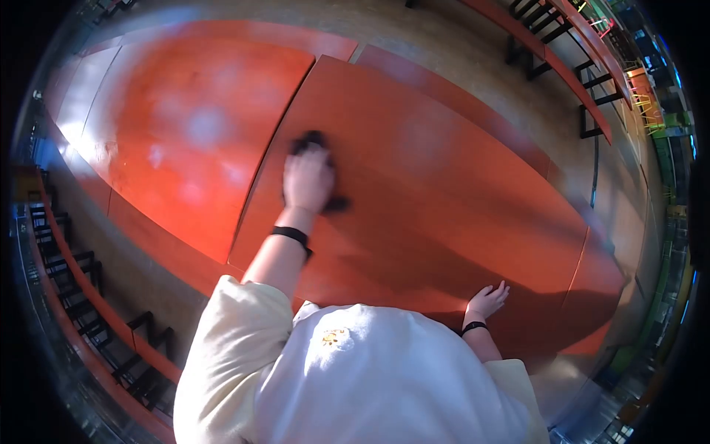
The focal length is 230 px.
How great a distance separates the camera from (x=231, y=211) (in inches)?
24.47

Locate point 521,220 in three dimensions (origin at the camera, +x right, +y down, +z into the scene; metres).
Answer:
(0.464, 0.017, 0.528)

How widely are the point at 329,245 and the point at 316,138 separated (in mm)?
254

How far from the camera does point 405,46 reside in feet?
4.089

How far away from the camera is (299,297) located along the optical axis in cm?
56.4

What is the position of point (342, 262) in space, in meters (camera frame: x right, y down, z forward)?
(-0.037, 0.115, 0.546)

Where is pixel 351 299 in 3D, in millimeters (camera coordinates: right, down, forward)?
(-17, 215, 554)

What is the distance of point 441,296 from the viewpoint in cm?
54.3

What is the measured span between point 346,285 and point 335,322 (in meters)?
0.300

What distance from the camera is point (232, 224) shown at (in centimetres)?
58.8

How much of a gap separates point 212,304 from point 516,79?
6.974 feet

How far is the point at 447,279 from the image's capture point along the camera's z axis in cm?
53.7

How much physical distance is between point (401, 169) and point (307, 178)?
22.2 centimetres

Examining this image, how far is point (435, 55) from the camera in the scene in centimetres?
127.1

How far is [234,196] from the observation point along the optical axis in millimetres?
671

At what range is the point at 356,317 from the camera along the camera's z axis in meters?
0.263
